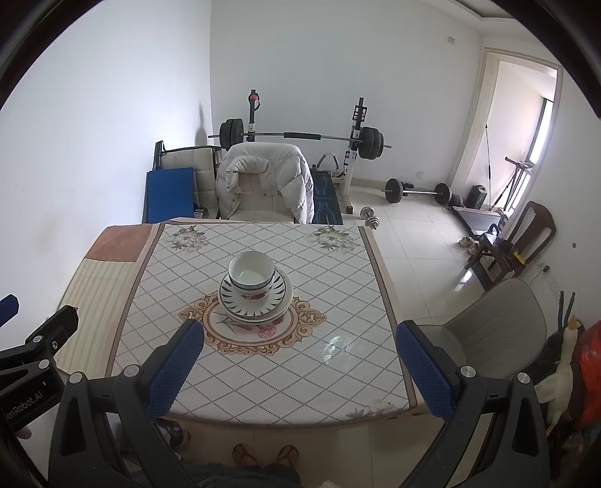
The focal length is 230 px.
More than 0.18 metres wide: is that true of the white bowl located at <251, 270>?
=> No.
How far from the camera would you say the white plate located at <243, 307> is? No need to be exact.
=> 59 centimetres.
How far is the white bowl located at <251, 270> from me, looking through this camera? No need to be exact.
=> 61 centimetres.
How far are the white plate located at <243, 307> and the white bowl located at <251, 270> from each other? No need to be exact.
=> 10 centimetres.
